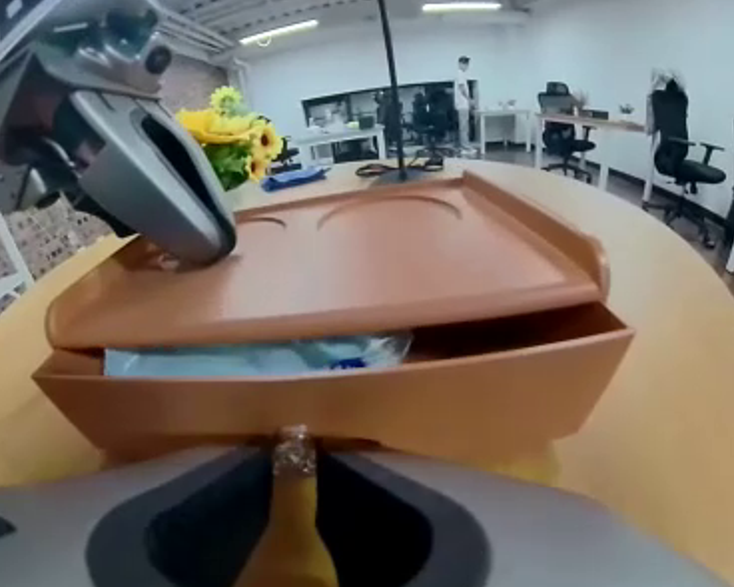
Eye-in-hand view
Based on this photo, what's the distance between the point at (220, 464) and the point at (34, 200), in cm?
Around 17.6 centimetres.
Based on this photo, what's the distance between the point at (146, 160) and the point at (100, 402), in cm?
Around 11.3 centimetres.
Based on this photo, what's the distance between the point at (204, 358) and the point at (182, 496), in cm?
Around 5.3 centimetres.
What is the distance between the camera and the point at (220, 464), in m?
Around 0.077 metres.
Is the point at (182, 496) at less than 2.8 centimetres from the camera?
No.
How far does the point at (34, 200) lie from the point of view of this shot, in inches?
Around 3.9 inches.
